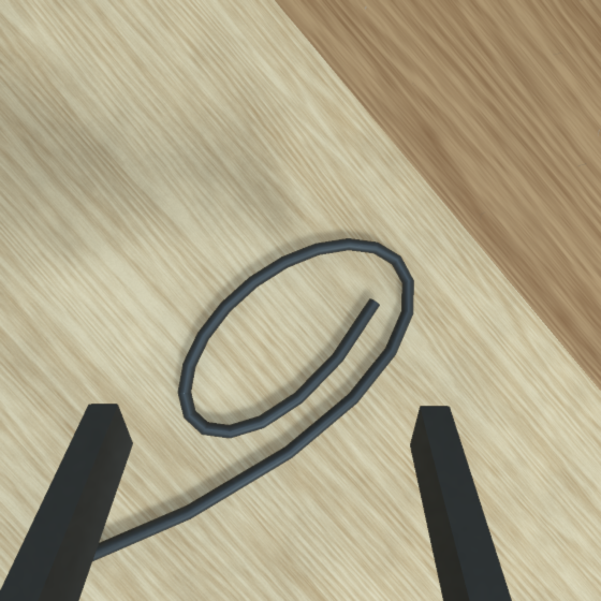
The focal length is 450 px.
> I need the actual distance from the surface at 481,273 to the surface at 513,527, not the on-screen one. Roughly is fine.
Around 136 millimetres.
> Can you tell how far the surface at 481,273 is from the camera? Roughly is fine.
Around 244 millimetres.
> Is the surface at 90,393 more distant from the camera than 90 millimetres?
Yes.
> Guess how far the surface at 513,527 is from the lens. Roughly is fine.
Around 237 millimetres.
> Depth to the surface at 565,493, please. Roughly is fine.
Around 243 millimetres.
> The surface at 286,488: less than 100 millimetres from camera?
No.
